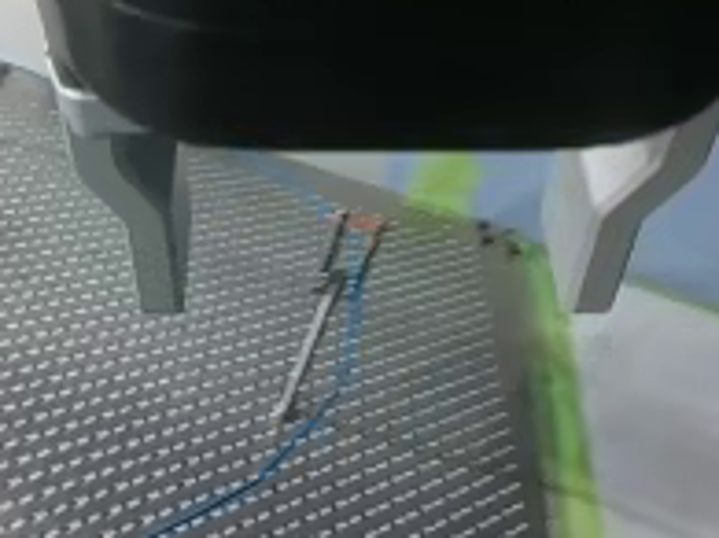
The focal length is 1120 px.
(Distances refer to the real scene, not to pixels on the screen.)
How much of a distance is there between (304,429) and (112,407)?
0.13 m

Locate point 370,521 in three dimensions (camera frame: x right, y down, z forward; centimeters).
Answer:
(0.7, 16.2, 72.4)

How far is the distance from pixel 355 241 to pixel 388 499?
331 millimetres

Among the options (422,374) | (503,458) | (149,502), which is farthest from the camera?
(422,374)

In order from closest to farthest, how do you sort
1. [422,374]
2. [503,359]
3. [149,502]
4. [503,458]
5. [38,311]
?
1. [149,502]
2. [38,311]
3. [503,458]
4. [422,374]
5. [503,359]

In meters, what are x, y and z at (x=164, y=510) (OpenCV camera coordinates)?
(-0.117, 0.145, 0.667)

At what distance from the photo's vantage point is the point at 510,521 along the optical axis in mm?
775

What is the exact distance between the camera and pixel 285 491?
71.8 centimetres

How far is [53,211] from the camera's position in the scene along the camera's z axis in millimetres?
891

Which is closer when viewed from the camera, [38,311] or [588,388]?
[38,311]

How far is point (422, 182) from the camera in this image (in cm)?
115.8

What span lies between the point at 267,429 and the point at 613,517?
262 millimetres

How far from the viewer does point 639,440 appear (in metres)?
0.93

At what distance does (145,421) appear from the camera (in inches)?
28.51

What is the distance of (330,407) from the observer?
2.458 ft

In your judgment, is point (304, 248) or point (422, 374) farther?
point (304, 248)

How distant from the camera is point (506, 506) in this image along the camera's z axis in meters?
0.79

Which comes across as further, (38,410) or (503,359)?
(503,359)

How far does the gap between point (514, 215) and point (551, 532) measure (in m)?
0.59

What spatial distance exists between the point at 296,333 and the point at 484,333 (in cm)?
18.6

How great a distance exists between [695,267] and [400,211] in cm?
39.8

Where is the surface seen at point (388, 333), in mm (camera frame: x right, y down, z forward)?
(24, 53, 917)

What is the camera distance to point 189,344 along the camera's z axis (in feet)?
2.65
